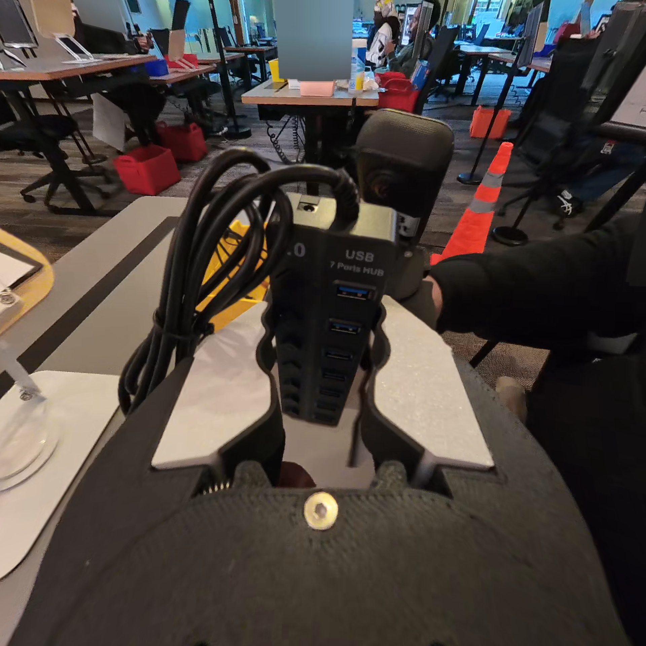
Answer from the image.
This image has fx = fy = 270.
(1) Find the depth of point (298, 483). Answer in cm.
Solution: It's roughly 30.9 centimetres from the lens.
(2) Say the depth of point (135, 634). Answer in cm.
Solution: Its depth is about 3.7 centimetres.
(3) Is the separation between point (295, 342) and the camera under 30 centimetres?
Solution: Yes.
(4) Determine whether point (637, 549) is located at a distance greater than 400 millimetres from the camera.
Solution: No.
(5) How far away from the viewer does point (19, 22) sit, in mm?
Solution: I'd estimate 2064 millimetres.
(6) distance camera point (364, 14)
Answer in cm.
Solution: Close to 492.5 centimetres.
